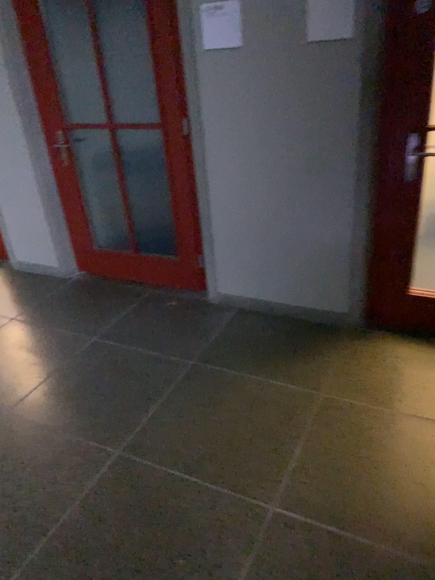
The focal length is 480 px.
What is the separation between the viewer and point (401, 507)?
5.79 feet

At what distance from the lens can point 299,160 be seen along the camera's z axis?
2537 millimetres

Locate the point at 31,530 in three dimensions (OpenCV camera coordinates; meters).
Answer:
(-0.70, 0.93, 1.82)

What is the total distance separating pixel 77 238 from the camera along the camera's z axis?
361 centimetres

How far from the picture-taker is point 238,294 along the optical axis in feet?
10.2

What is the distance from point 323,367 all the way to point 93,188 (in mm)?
2500

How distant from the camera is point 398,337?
271 centimetres

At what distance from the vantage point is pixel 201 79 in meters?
2.57

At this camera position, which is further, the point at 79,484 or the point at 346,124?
the point at 346,124

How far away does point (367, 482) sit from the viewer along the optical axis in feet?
6.14

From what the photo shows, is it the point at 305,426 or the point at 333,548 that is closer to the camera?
the point at 333,548

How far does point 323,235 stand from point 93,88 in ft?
7.23

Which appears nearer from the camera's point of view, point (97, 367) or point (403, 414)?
point (403, 414)

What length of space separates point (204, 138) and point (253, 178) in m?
0.37

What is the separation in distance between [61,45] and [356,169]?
217 centimetres

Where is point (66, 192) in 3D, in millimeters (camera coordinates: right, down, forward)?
(-1084, -655, 3471)

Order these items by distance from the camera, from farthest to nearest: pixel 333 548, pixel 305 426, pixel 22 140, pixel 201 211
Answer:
pixel 22 140
pixel 201 211
pixel 305 426
pixel 333 548

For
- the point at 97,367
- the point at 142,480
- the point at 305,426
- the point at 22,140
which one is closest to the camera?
the point at 142,480

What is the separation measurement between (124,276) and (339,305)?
1.60m

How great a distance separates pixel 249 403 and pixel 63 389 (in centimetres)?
98

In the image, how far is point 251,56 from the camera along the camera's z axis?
2396mm

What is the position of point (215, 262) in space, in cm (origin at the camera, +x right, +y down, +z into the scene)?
(-1, -13, 308)

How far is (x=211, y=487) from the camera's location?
1921mm
